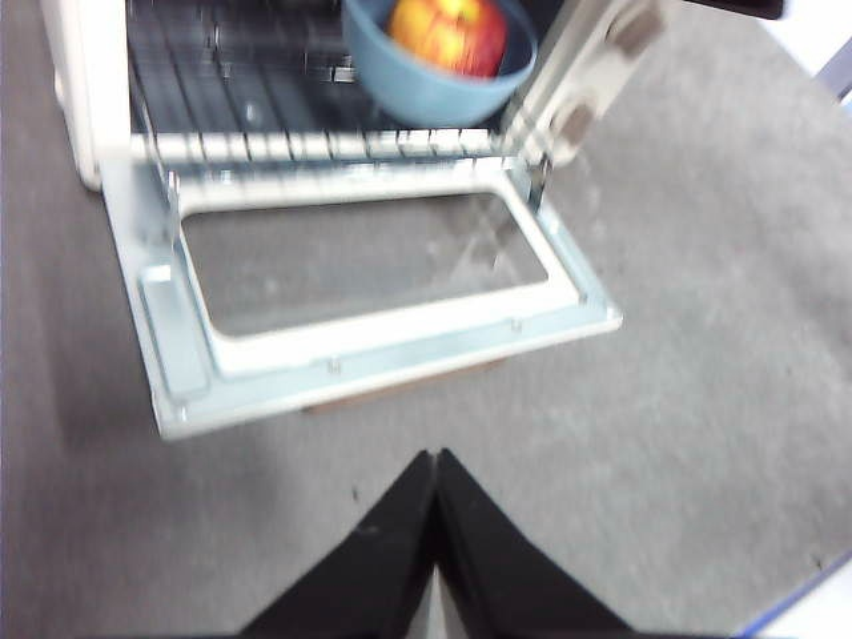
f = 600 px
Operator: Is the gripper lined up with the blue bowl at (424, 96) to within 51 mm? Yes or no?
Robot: No.
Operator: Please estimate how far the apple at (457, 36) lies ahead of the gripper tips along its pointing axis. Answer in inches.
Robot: 12.3 in forward.
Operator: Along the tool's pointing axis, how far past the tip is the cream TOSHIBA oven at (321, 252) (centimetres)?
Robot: About 29.4 cm along the axis.
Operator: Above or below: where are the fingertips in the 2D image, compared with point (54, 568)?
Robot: The fingertips appear above point (54, 568) in the 2D image.
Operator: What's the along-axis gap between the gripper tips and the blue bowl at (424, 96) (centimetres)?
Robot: It's 30.3 cm.
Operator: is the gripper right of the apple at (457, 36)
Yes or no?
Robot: No.
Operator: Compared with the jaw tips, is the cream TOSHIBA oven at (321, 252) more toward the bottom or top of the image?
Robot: The cream TOSHIBA oven at (321, 252) is closer to the top edge than the jaw tips.
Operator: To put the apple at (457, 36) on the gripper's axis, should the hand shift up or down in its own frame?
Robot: In the tool frame, pointing straight at the apple at (457, 36) requires the gripper to move up.
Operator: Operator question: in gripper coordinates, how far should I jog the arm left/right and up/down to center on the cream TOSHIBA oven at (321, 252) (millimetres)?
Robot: You'd move 79 mm left and 29 mm down.
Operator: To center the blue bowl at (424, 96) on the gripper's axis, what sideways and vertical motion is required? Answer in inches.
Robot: It's 0.3 in left and 2.7 in up in the gripper's frame.
